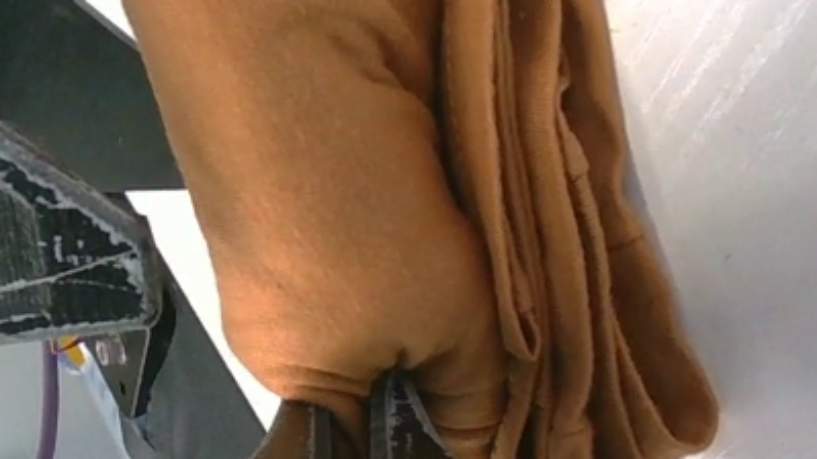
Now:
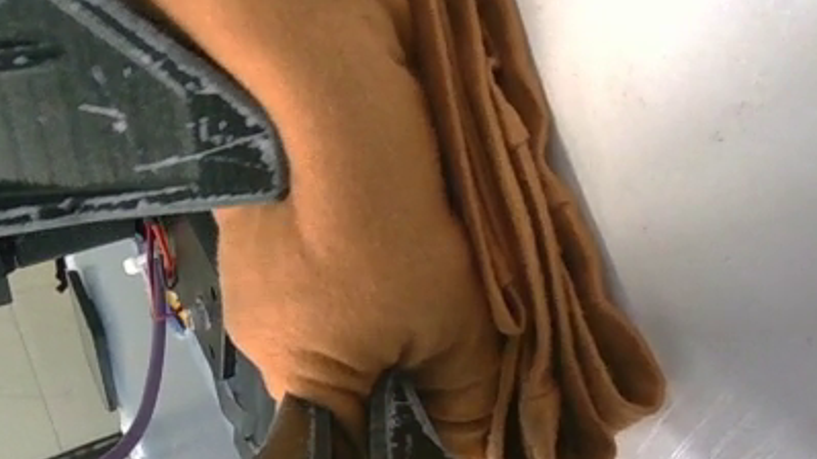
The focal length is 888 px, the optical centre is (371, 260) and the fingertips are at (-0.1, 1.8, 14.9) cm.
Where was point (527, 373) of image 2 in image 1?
[552, 405]
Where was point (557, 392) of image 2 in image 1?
[593, 428]
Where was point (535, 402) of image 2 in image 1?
[570, 439]
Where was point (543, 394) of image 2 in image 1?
[580, 430]
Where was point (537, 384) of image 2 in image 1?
[574, 420]
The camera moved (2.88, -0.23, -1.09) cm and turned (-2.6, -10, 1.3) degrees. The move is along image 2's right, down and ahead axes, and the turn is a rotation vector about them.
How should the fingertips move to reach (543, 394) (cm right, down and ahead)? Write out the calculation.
In image 1: (580, 430)
Lens distortion: small
With the camera's turn undone = (580, 430) rotated by (2.6, 10, -1.3) degrees = (754, 390)
Disparity in x = 754 - 543 = 211 px
Pixels from centre = 754 - 371 = 383 px
Depth = (focal length * move right - pixels from centre * move ahead) / disparity = (888 * 2.88 - 383 * (-1.09)) / 211 = (2557.44 - (-417.47)) / 211 = 2974.91 / 211 = 14.1 cm
Right of the camera = (x - centre x) * depth / focal length = (543 - 371) * 14.1 / 888 = 2.7 cm
Down from the camera = (y - centre y) * depth / focal length = (394 - 260) * 14.1 / 888 = 2.1 cm
From the fingertips = (right, down, depth) - fingertips = (2.7, 2.1, 14.1) - (-0.1, 1.8, 14.9) = (2.8, 0.3, -0.8) cm
Would the fingertips close on that exact spot? maybe
